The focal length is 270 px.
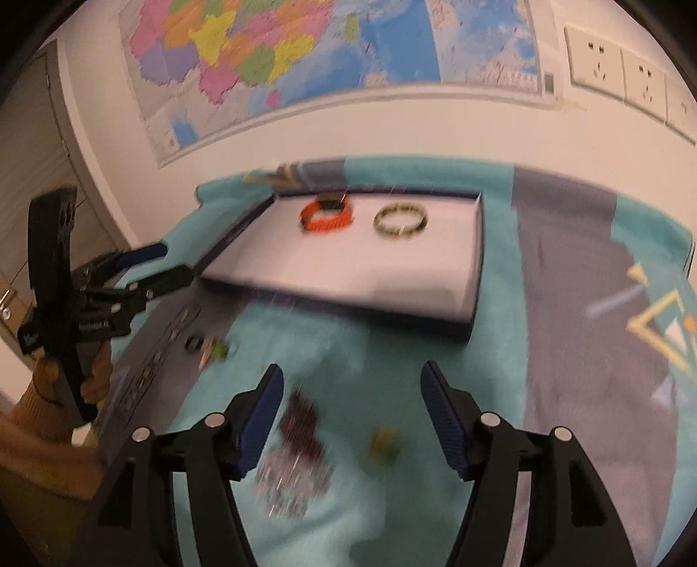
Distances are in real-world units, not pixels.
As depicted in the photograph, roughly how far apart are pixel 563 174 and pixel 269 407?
41.9 cm

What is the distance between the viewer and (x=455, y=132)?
29.2 cm

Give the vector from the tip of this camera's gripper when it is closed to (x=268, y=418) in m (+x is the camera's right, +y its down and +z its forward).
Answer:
(-0.032, 0.008, -0.038)

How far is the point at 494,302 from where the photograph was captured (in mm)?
198

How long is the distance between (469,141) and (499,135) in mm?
45

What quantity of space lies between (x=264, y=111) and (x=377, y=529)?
1.850ft

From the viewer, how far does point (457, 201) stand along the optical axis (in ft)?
0.92

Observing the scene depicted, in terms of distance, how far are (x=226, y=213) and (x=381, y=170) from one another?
1.007 feet

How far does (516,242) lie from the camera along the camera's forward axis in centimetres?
23.6

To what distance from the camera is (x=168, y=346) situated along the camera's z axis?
0.803ft

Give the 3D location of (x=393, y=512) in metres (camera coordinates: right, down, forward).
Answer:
(0.024, 0.118, 0.114)

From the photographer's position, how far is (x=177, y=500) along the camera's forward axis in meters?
0.13

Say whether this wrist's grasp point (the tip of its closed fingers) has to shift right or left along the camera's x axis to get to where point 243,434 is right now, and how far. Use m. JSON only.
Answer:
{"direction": "left", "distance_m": 0.033}

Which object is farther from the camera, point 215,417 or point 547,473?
point 215,417

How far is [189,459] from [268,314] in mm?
197

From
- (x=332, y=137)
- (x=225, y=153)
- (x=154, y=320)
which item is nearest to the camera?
(x=154, y=320)

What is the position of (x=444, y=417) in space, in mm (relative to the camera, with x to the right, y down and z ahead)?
(33, 40, 82)

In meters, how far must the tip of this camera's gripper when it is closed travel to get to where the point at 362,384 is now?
0.05

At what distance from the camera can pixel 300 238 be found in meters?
0.32

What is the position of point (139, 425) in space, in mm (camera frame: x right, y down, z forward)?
(-206, 120, 179)

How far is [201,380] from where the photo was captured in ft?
0.68

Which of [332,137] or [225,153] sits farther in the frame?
[225,153]

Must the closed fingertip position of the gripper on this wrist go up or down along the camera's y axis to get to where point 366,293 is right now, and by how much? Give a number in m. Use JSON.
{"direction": "up", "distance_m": 0.043}

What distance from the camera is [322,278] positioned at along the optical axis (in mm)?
260

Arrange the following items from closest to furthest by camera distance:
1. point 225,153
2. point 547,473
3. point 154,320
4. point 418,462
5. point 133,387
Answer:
point 547,473 → point 418,462 → point 133,387 → point 154,320 → point 225,153

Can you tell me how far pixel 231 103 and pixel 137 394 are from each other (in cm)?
51.3

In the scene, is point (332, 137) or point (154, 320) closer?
point (154, 320)
